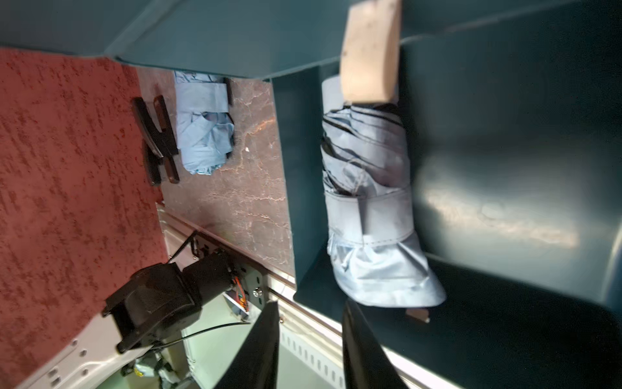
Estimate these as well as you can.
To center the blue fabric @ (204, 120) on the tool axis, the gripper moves 126 mm to the left and 41 mm up.
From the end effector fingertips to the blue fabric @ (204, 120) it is 244 mm.
